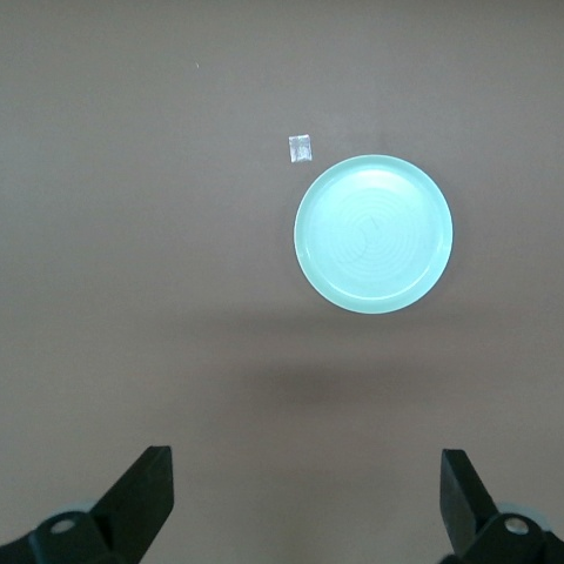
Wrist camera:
<question>how much to nudge the hand left or right for the small pale scrap
Give it in inches.</question>
<answer>1.3 in left</answer>
<question>Measured only along the gripper's pointing direction, how far away from the fingertips is the small pale scrap? Give it in inches.</question>
<answer>15.2 in</answer>
<question>how far is the small pale scrap off the gripper line vertically in the hand cam
Give it in inches.</question>
<answer>7.3 in up</answer>
